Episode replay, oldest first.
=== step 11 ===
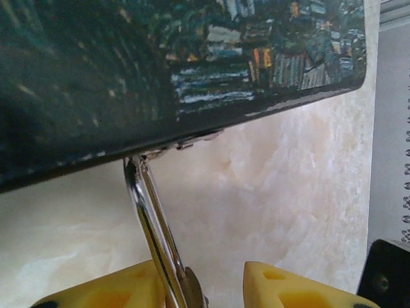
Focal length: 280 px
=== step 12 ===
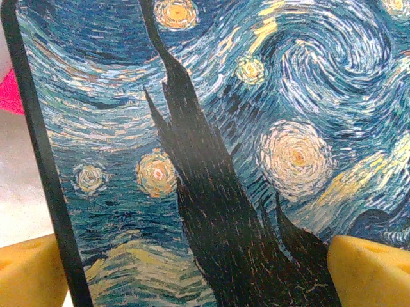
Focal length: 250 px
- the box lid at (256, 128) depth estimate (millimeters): 95
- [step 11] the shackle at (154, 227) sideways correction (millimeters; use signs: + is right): -14
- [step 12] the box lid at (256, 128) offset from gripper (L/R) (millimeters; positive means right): +20
